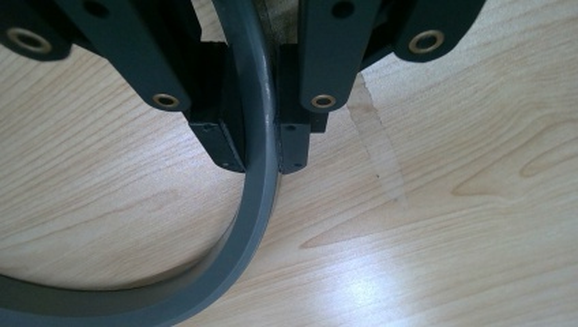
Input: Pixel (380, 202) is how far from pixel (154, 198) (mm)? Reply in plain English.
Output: About 102 mm.
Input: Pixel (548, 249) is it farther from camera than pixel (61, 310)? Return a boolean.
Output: False
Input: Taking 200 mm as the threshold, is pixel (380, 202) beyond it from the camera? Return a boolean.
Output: False
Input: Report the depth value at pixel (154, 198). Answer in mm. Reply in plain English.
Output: That's 136 mm.
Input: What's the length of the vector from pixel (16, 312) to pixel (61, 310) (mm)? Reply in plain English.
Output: They're about 20 mm apart.
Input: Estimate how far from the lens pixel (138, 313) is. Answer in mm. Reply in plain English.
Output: Roughly 147 mm from the viewpoint.
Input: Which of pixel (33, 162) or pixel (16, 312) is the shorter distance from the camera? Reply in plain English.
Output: Pixel (33, 162), it seems.
